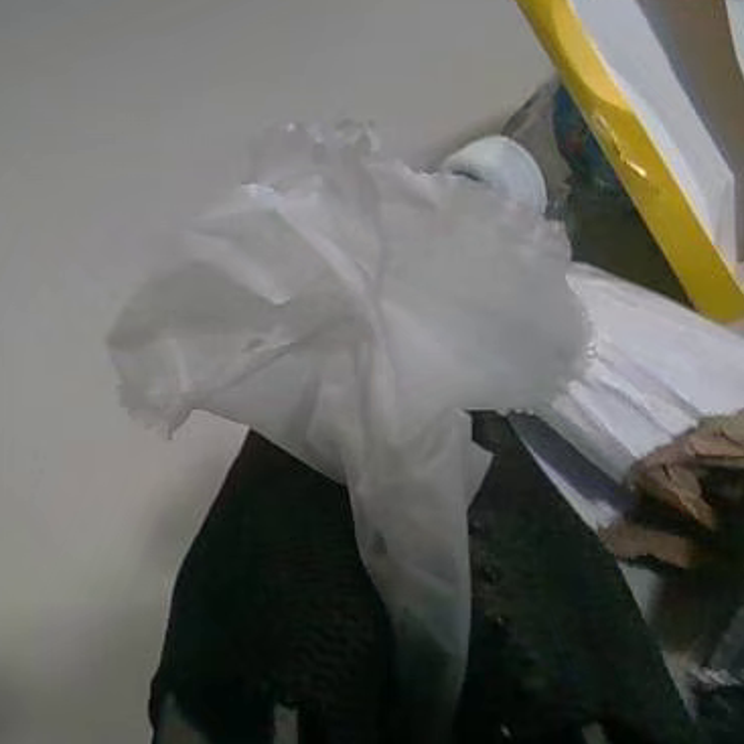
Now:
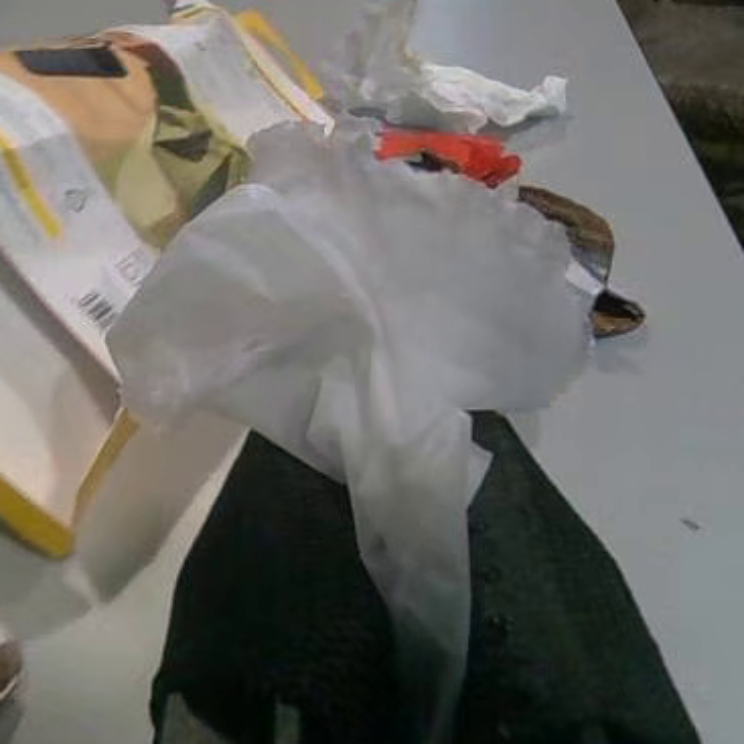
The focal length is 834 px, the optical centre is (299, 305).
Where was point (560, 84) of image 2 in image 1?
out of view
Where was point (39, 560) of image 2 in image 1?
hidden
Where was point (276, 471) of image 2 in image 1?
on the gripper
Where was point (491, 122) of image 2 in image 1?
out of view
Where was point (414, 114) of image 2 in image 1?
out of view
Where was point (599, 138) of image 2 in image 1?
out of view
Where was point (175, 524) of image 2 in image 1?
out of view
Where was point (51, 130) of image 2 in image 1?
out of view
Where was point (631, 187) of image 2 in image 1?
out of view
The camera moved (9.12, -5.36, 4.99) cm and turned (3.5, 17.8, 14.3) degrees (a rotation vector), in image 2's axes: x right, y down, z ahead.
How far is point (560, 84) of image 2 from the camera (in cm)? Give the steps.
Same point in image 1: out of view, so can't triangulate
Estimated depth ~ 35.0 cm
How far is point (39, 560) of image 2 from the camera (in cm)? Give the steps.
Same point in image 1: hidden, so can't triangulate
Estimated depth ~ 18.2 cm
